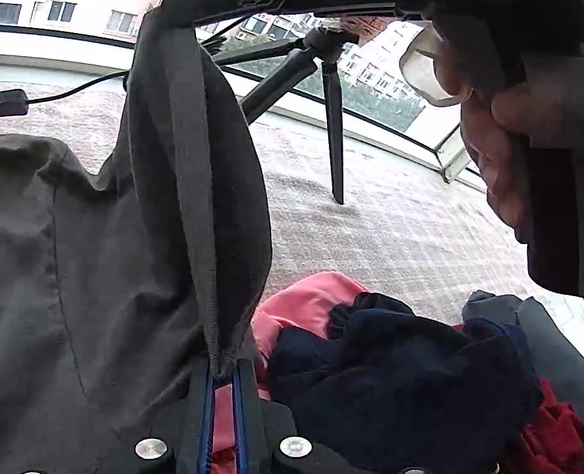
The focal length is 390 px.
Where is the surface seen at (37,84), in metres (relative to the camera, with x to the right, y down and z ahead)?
(-0.236, -0.155, 0.298)

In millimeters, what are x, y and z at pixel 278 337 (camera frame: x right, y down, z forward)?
(-6, 55, 211)

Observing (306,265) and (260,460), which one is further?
(306,265)

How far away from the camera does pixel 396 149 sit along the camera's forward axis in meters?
0.712

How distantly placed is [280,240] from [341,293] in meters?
0.086

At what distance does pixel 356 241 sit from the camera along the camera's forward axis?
0.432 m

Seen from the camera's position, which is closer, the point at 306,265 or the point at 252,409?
the point at 252,409

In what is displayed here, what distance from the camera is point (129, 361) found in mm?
156

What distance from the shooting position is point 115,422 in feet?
0.462

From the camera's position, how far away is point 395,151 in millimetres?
722

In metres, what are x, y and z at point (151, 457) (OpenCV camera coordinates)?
(-0.029, 0.048, 0.070)

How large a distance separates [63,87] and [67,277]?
24.9cm

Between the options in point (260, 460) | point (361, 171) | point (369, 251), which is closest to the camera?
point (260, 460)

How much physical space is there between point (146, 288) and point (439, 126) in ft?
2.589

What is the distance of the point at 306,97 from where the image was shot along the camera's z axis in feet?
1.943

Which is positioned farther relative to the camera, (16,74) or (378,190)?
(378,190)

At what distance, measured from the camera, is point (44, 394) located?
140 millimetres

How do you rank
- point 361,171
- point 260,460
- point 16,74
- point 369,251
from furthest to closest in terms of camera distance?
point 361,171 → point 369,251 → point 16,74 → point 260,460

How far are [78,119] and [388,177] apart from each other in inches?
18.70

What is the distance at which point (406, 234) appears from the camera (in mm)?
527

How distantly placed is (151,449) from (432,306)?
0.427 m

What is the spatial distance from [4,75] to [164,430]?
1.222 ft

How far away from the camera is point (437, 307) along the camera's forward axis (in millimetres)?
454
